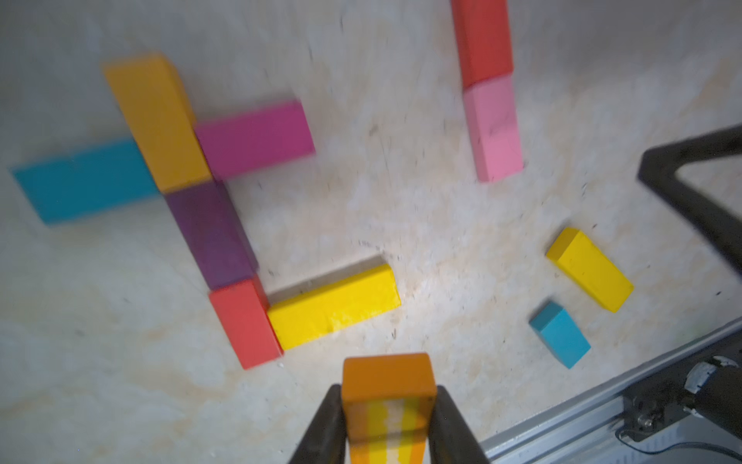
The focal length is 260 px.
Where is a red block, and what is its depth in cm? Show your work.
Location: (244, 323)
Endpoints: (232, 284), (264, 363)
Size in the image = √((264 − 232)² + (363 − 284)²) = 85 px
Physical size ≈ 5.7 cm
Distance = focal length × physical size / size in the image = 260 × 5.7 / 85 = 17.4 cm
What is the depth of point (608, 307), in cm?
23.2
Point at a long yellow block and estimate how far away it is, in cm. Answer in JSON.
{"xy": [333, 307], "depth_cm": 18.1}
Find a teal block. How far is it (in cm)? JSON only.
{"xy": [84, 180], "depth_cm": 13.6}
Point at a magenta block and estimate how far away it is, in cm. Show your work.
Location: (254, 138)
Endpoints: (204, 153), (307, 123)
Size in the image = √((307 − 204)² + (153 − 123)²) = 107 px
Physical size ≈ 5.9 cm
Distance = focal length × physical size / size in the image = 260 × 5.9 / 107 = 14.3 cm
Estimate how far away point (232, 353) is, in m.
0.188
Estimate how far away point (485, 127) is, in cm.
17.4
